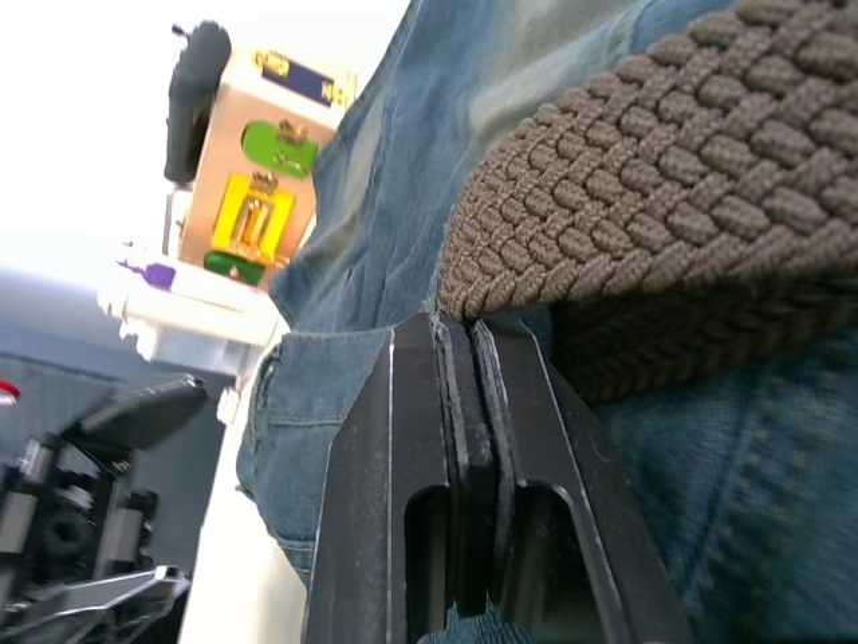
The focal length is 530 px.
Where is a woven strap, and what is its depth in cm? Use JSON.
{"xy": [684, 188], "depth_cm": 6.1}
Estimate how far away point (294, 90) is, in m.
0.564
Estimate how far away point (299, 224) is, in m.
0.631
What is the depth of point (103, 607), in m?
0.150
